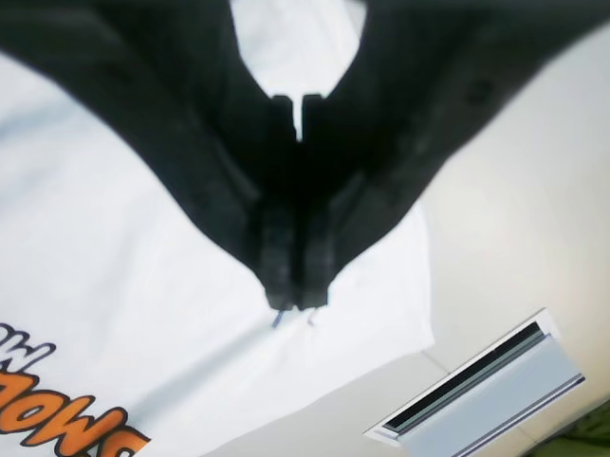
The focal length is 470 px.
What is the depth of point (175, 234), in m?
0.265
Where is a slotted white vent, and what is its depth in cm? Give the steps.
Pixel: (480, 398)
Opposite edges: (408, 452), (560, 346)
Size in pixels = sqrt((560 - 408)^2 + (452 - 346)^2) = 185 px
Actual size: about 25.0 cm
Depth = focal length * actual size / size in pixels = 470 * 25.0 / 185 = 63.5 cm
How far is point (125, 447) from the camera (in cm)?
38.4
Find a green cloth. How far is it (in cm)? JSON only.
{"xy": [583, 450], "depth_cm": 89.1}
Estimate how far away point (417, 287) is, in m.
0.417
